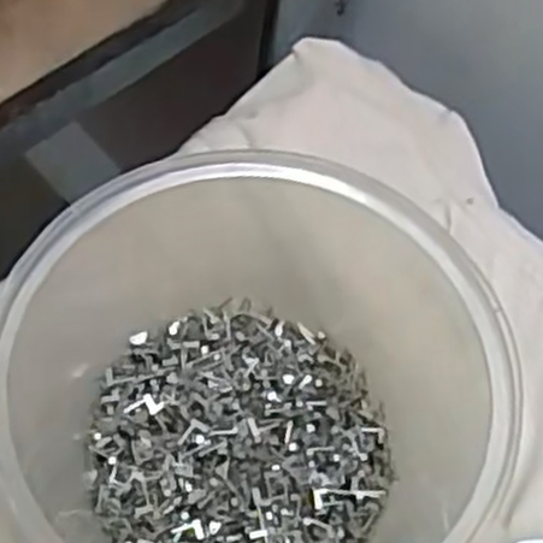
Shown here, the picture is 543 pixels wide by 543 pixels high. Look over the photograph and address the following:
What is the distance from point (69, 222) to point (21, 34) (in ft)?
0.406

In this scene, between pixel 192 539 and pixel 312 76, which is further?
pixel 312 76

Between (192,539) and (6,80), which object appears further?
(6,80)

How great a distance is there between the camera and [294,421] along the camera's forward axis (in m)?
0.299

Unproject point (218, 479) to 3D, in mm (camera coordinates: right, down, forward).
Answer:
(-17, 67, 290)

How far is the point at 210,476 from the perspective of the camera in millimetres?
290

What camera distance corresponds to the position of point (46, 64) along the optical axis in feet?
1.129

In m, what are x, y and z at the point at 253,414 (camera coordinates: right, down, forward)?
(-0.006, 0.047, 0.296)

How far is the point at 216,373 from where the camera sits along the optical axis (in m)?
0.302

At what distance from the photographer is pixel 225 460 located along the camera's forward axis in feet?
0.953

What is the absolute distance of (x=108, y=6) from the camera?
1.176 ft

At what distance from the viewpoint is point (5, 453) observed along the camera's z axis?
0.754ft

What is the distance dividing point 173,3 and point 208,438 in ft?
0.581

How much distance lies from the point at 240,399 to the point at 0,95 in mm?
142

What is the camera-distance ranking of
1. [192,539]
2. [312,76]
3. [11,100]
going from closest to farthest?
[192,539] → [11,100] → [312,76]

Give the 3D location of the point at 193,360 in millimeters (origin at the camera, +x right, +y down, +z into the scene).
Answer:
(-26, 30, 307)

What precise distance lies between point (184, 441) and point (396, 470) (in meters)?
0.071

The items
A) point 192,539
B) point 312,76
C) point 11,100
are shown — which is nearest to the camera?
point 192,539

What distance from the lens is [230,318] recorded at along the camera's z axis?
1.054 feet

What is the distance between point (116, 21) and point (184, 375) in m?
0.143

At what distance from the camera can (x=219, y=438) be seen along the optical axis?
29.2 centimetres
